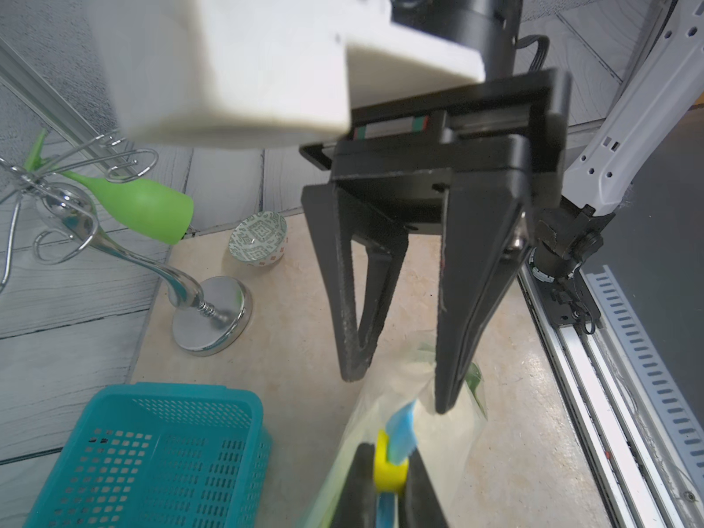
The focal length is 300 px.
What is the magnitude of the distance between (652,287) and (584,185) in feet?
0.742

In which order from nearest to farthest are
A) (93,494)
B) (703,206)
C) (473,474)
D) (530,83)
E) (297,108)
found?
(297,108), (530,83), (473,474), (93,494), (703,206)

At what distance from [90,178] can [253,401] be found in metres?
0.321

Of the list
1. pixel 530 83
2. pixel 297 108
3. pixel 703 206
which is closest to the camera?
pixel 297 108

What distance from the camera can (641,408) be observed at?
0.327 meters

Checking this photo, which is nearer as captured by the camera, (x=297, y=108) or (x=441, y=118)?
(x=297, y=108)

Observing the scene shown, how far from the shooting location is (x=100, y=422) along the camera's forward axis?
403 millimetres

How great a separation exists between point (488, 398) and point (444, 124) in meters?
0.393

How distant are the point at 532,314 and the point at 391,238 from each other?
38.4 cm

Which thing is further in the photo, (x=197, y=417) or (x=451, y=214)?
(x=197, y=417)

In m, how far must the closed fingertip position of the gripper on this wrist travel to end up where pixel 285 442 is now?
0.384

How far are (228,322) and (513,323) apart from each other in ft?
1.505

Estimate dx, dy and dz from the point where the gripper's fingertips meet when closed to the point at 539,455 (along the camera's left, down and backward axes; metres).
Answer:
(-0.222, 0.166, -0.241)

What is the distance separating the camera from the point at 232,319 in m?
0.518

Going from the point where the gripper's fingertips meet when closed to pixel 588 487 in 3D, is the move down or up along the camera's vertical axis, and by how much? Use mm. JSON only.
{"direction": "down", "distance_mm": 187}

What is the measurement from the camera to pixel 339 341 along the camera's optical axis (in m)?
0.120

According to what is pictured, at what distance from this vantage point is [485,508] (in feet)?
1.059

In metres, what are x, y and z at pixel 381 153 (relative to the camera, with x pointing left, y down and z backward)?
(-0.011, -0.035, -0.101)

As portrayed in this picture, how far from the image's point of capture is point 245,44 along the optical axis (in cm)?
4.2

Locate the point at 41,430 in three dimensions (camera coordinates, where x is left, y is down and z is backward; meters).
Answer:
(0.418, 0.211, -0.434)

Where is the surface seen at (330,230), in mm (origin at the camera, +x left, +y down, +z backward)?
(7, -11, -114)

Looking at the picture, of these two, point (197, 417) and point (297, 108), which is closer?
point (297, 108)

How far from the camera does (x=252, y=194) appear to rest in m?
0.663

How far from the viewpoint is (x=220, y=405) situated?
0.383 metres

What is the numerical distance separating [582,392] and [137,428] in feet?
2.009

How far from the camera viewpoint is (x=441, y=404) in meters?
0.102

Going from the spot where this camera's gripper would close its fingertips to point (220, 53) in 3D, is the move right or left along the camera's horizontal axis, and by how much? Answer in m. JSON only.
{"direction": "left", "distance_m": 0.026}
